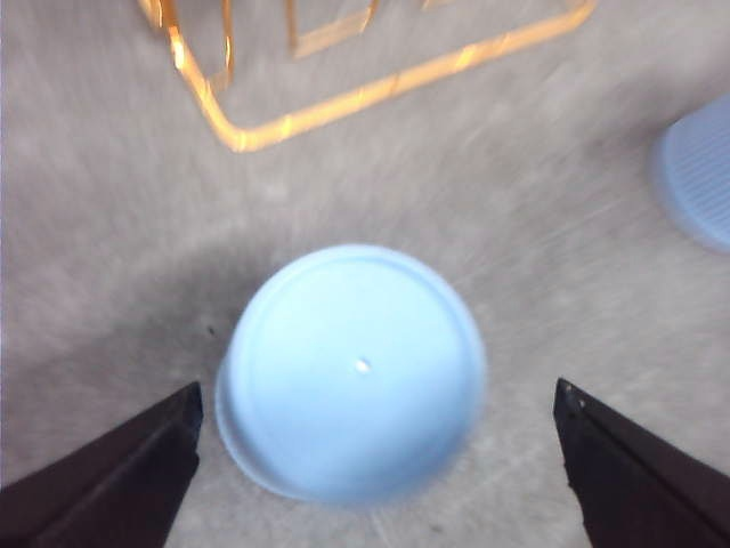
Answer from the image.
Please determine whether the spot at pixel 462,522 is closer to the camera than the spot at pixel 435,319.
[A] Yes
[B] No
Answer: [B] No
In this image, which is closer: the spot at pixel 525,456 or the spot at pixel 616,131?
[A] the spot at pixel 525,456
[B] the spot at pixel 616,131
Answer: [A] the spot at pixel 525,456
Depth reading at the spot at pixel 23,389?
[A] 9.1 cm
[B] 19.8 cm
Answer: [B] 19.8 cm
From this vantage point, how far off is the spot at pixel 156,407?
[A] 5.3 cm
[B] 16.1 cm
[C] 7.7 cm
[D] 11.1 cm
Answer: [D] 11.1 cm
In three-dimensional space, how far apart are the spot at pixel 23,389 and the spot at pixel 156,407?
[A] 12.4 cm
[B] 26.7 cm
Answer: [A] 12.4 cm
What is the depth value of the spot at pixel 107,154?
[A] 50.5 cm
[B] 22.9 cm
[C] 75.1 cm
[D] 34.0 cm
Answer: [B] 22.9 cm
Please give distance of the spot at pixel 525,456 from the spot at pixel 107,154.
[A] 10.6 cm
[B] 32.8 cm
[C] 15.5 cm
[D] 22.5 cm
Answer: [D] 22.5 cm
